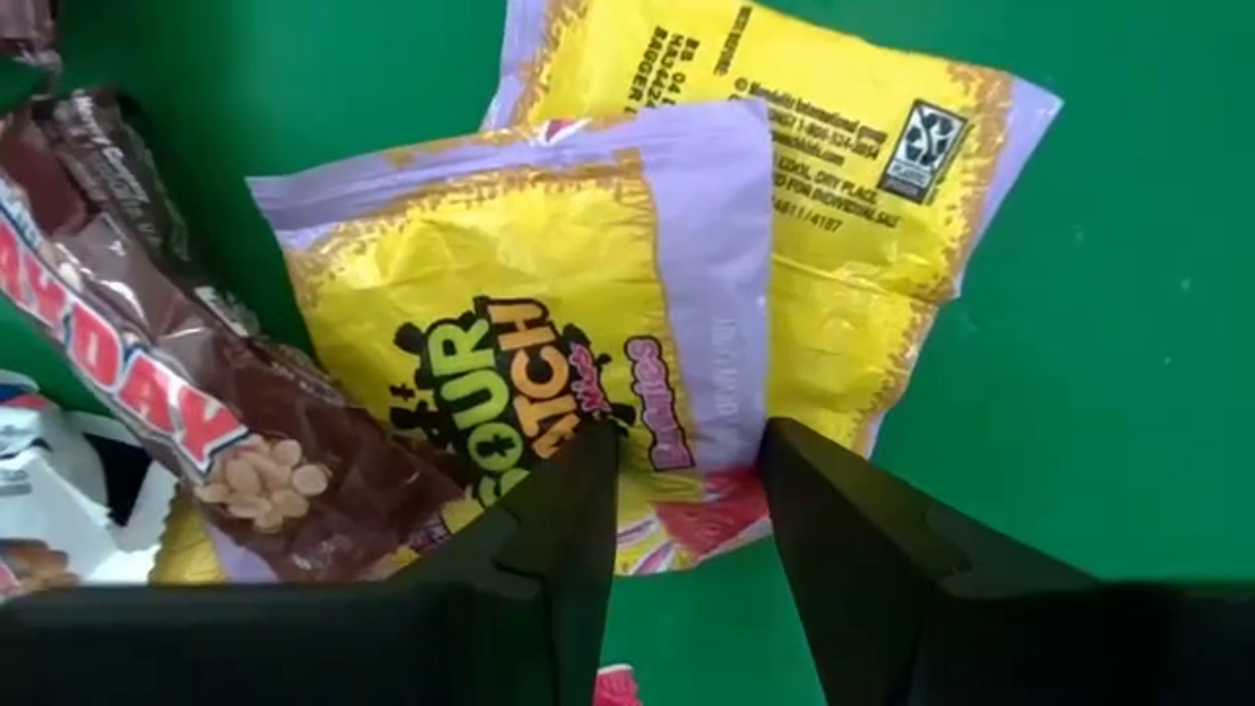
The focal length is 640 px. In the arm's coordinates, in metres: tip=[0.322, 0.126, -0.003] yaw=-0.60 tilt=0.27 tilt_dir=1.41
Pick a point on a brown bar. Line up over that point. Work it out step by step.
Brown bar: pixel (169, 410)
Spot straight below the gripper: (686, 457)
Gap right in the picture ≈ -0.069 m
Gap up in the picture ≈ 0.013 m
Picture right, in the arm's axes = (cos(yaw), sin(yaw)) = (cos(-0.60), sin(-0.60)) = (0.825, -0.565)
Picture up, in the arm's axes = (-sin(yaw), cos(yaw)) = (0.565, 0.825)
Move = gap right × picture right + gap up × picture up = -0.069 × (0.825, -0.565) + 0.013 × (0.565, 0.825) = (-0.050, 0.050) m
Goal = tip + move = (0.322, 0.126) + (-0.050, 0.050) = (0.272, 0.176) m
Length of the move = √((-0.050)² + 0.050²) = 0.071 m
Lined up before moving (within 0.02 m)? 0.071 ≥ 0.02, so no
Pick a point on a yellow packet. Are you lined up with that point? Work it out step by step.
Yellow packet: pixel (530, 383)
Spot straight below the gripper: (686, 457)
Gap right in the picture ≈ -0.022 m
Gap up in the picture ≈ 0.015 m
Picture right, in the arm's axes = (cos(yaw), sin(yaw)) = (cos(-0.60), sin(-0.60)) = (0.825, -0.565)
Picture up, in the arm's axes = (-sin(yaw), cos(yaw)) = (0.565, 0.825)
Move = gap right × picture right + gap up × picture up = -0.022 × (0.825, -0.565) + 0.015 × (0.565, 0.825) = (-0.010, 0.025) m
Goal = tip + move = (0.322, 0.126) + (-0.010, 0.025) = (0.312, 0.151) m
Length of the move = √((-0.010)² + 0.025²) = 0.027 m
Lined up (within 0.02 m)? 0.027 ≥ 0.02, so no
